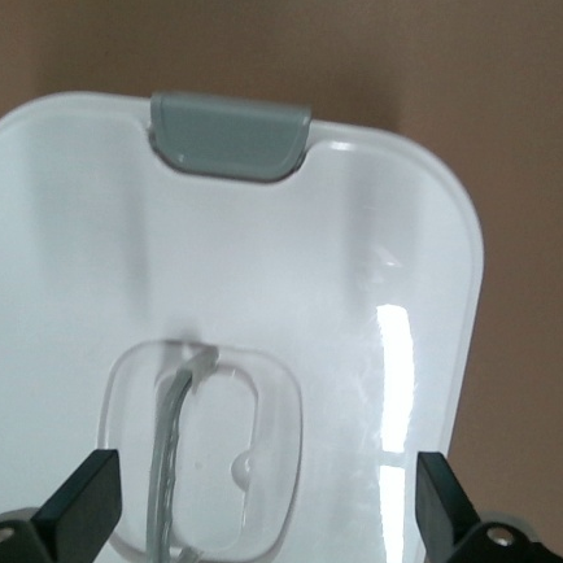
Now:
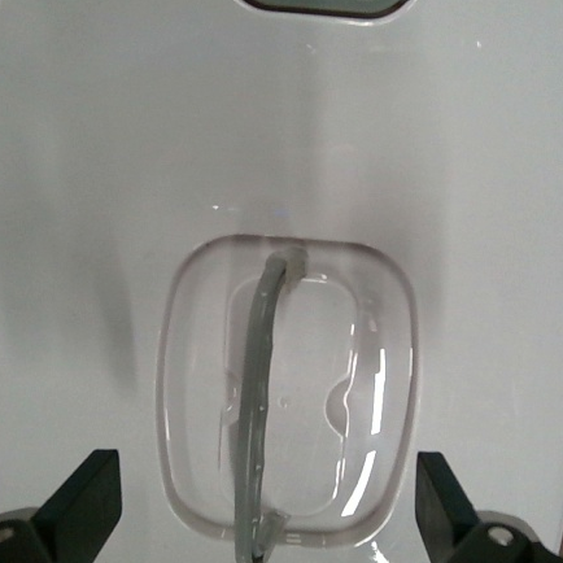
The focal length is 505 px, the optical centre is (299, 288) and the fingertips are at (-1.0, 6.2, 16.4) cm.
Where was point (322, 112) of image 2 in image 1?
[230, 251]
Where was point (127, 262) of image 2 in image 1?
[75, 357]
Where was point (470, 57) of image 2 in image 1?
[345, 216]
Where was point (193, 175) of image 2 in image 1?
[128, 294]
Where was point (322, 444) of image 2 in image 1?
[228, 498]
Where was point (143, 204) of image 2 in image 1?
[88, 314]
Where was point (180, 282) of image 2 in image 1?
[117, 373]
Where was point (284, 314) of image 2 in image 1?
[198, 400]
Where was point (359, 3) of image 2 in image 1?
[258, 172]
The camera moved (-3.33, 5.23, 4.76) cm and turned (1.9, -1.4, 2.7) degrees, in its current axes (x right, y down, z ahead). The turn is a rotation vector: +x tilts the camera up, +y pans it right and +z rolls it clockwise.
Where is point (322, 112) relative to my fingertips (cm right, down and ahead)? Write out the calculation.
Match in image 1: (230, 251)
Lens distortion: small
With the camera's turn undone = (230, 251) rotated by (-1.9, 1.4, -2.7) degrees = (241, 271)
Parallax in y = 271 - 112 = 159 px
Pixels from centre = 271 - 288 = -17 px
Depth = (focal length × move down - pixels from centre × move ahead) / parallax = (505 × 5.23 - (-17) × 4.76) / 159 = (2641.15 - (-80.92)) / 159 = 2722.07 / 159 = 17.1 cm
Right of the camera = (x - centre x) × depth / focal length = (322 - 299) × 17.1 / 505 = 0.8 cm
Down from the camera = (y - centre y) × depth / focal length = (112 - 288) × 17.1 / 505 = -6.0 cm
From the fingertips = (right, down, depth) - fingertips = (0.8, -6.0, 17.1) - (-1.0, 6.2, 16.4) = (1.8, -12.2, 0.7) cm
Between the fingers? no
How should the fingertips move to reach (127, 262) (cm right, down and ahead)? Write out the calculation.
Match in image 1: (75, 357)
Lens distortion: small
With the camera's turn undone = (75, 357) rotated by (-1.9, 1.4, -2.7) degrees = (92, 383)
Parallax in y = 383 - 262 = 121 px
Pixels from centre = 383 - 288 = 95 px
Depth = (focal length × move down - pixels from centre × move ahead) / parallax = (505 × 5.23 - 95 × 4.76) / 121 = (2641.15 - 452.2) / 121 = 2188.95 / 121 = 18.1 cm
Right of the camera = (x - centre x) × depth / focal length = (127 - 299) × 18.1 / 505 = -6.2 cm
Down from the camera = (y - centre y) × depth / focal length = (262 - 288) × 18.1 / 505 = -0.9 cm
From the fingertips = (right, down, depth) - fingertips = (-6.2, -0.9, 18.1) - (-1.0, 6.2, 16.4) = (-5.2, -7.1, 1.7) cm
Between the fingers? no
